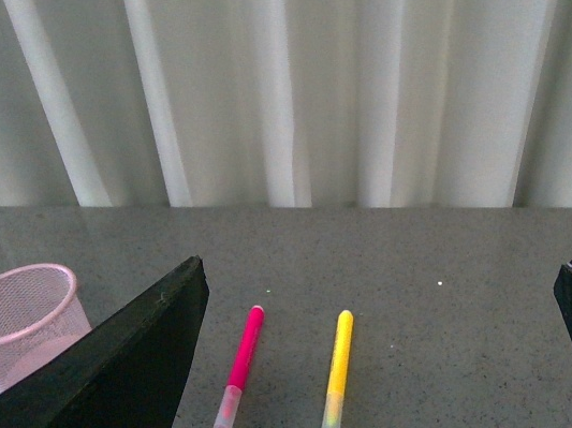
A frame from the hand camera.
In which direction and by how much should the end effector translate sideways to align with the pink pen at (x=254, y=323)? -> left 96 mm
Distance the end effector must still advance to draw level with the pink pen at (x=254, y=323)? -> 227 mm
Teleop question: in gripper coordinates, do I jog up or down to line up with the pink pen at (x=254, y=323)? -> down
